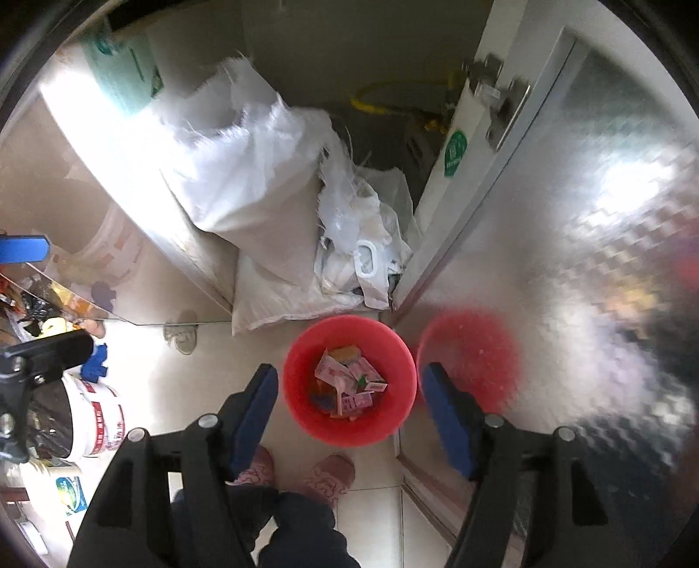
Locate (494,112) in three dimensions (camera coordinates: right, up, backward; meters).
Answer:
(0.101, 0.132, -0.136)

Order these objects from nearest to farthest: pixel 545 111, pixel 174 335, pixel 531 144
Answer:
1. pixel 545 111
2. pixel 531 144
3. pixel 174 335

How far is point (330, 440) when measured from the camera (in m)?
0.41

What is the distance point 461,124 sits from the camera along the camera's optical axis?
208 millimetres

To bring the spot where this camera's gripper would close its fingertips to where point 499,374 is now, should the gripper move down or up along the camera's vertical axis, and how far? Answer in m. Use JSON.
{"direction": "down", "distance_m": 0.027}

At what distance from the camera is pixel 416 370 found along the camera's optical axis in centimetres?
42.4

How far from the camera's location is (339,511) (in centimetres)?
53.3

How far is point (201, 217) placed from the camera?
0.32 meters

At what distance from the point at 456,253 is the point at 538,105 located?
175 millimetres

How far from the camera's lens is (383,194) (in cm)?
39.7

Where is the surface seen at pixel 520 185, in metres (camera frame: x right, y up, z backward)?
(0.116, 0.077, -0.144)

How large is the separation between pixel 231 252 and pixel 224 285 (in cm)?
7.2

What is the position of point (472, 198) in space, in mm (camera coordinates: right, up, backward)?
(106, 88, -208)

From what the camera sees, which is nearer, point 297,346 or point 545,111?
point 545,111

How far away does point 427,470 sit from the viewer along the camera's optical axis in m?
0.35

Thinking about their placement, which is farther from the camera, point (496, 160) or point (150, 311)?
point (150, 311)

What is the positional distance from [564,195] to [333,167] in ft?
0.94

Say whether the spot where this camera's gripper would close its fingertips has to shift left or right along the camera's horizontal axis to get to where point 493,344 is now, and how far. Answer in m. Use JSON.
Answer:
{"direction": "right", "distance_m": 0.119}

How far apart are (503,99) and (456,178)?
10.6cm

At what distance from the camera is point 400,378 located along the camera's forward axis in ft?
1.56

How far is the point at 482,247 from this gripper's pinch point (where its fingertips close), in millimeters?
160

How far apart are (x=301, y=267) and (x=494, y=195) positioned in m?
0.41

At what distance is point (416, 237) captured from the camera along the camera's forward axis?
385 mm

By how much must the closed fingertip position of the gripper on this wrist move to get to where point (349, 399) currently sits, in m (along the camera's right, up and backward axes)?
(-0.007, -0.194, -0.452)

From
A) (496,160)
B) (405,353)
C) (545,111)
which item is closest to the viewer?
(545,111)

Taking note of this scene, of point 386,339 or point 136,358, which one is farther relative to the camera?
point 136,358

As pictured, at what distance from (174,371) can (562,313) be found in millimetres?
845
